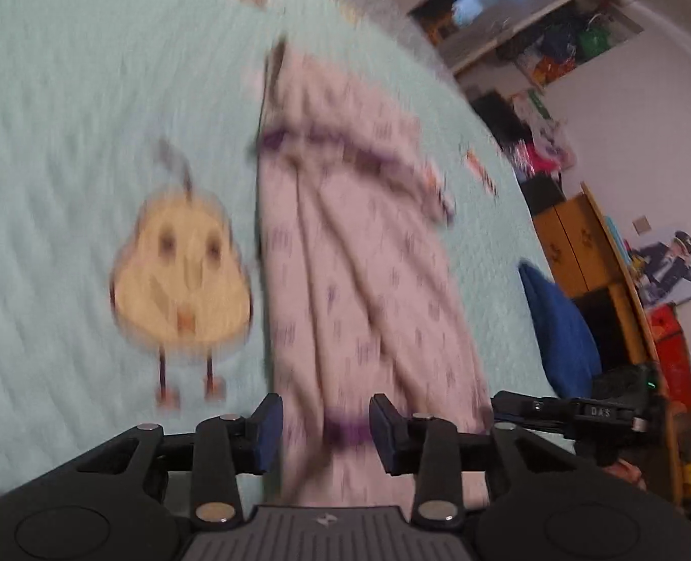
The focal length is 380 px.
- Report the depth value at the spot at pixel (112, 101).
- Close to 6.8 inches.
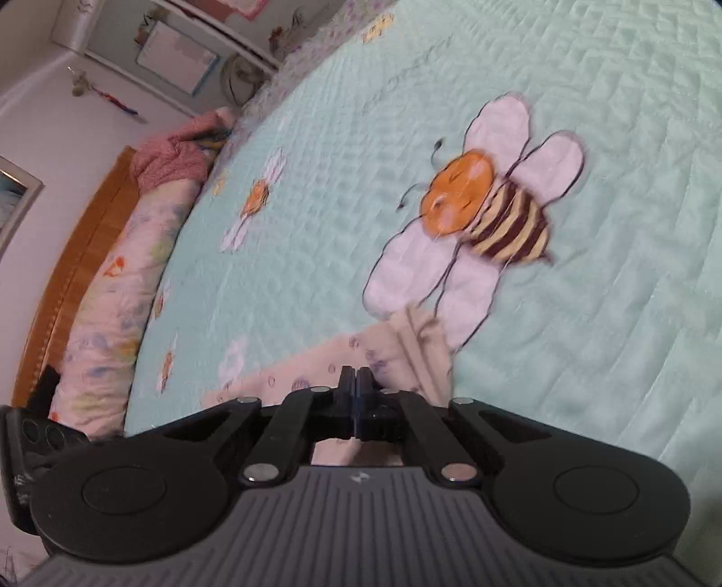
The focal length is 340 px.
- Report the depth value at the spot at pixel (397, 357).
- Close to 5.0 inches.
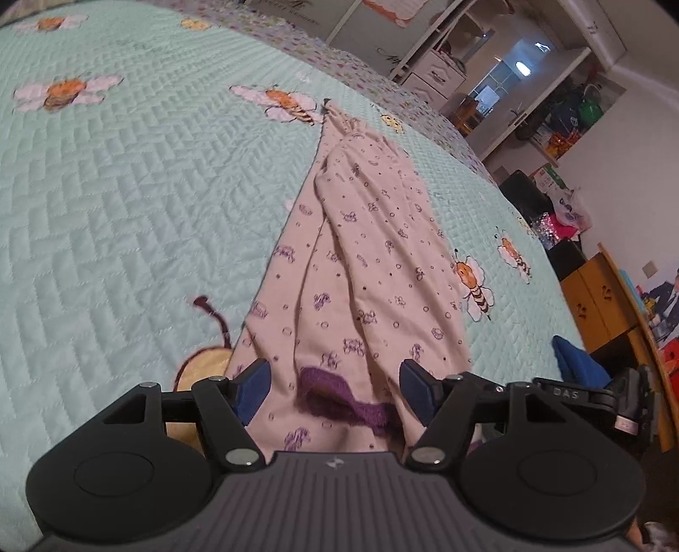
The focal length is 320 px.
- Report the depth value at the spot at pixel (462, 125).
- Close to 145.3 inches.
